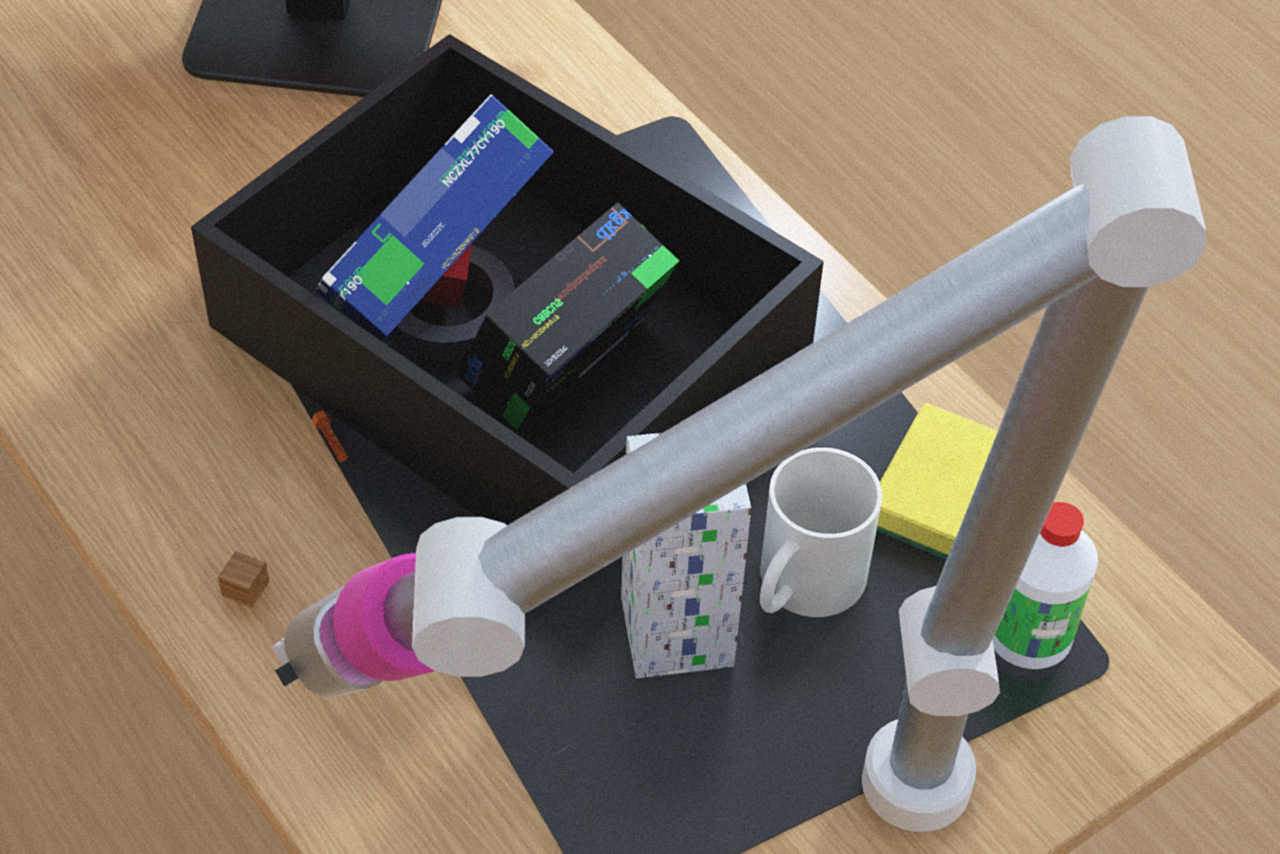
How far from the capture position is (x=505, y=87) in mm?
1904

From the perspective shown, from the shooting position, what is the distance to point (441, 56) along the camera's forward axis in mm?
1919

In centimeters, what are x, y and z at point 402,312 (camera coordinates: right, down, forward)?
(-18.4, -8.9, 175.1)

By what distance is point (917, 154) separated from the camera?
3.205 m

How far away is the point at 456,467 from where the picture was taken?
68.35 inches

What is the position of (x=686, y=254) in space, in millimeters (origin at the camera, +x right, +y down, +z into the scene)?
(39, -143, 1879)

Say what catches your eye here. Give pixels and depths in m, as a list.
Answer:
- cube [243,579]: 1.694 m
- bolt [324,425]: 1.806 m

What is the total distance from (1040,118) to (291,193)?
166.9 centimetres

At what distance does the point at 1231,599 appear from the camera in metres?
2.745

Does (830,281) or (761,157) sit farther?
(761,157)

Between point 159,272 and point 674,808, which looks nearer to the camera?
point 674,808

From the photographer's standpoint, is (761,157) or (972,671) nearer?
(972,671)

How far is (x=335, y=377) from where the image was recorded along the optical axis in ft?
5.840

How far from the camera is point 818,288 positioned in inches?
70.95

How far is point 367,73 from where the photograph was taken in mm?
2061

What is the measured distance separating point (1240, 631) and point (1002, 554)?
1453mm

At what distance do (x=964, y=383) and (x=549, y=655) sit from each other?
431 millimetres

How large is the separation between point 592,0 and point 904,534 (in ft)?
5.939
